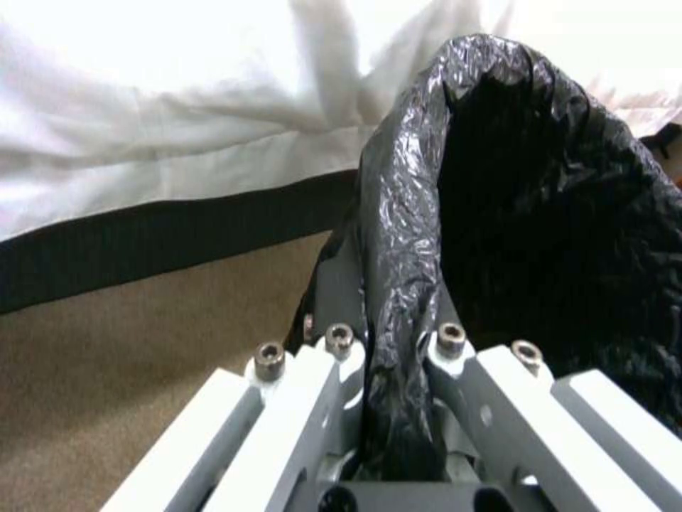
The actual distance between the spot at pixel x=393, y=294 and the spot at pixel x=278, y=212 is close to 211 mm.
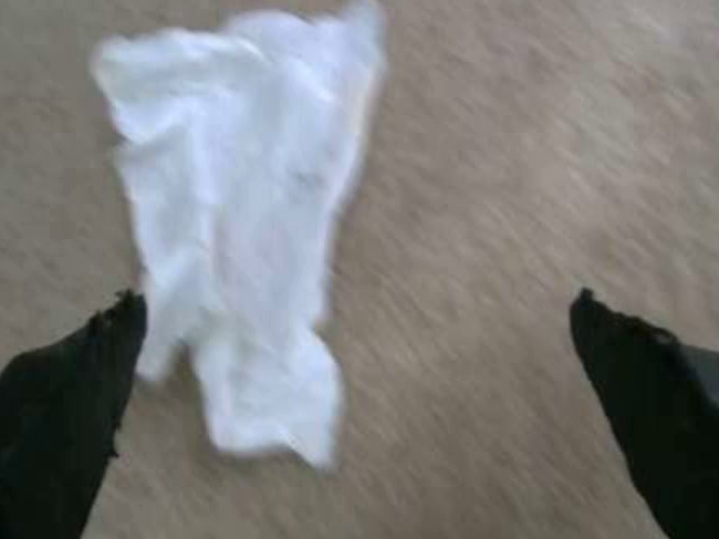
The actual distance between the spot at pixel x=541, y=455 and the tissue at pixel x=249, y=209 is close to 106 mm.
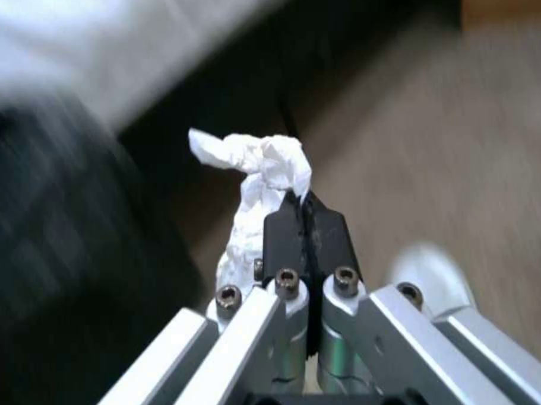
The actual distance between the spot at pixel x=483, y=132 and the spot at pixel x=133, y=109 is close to 717 mm.
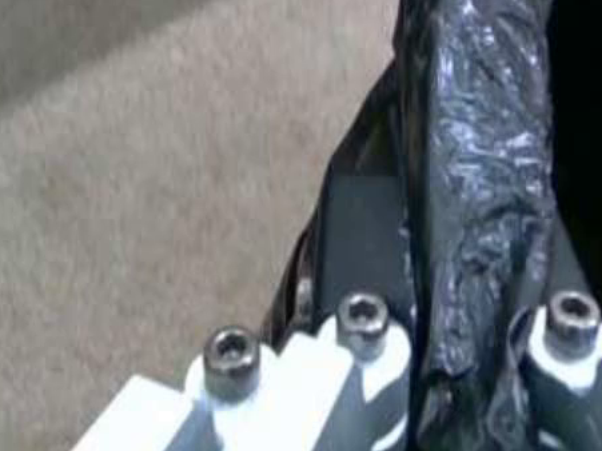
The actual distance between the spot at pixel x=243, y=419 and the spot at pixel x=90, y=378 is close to 358 mm.
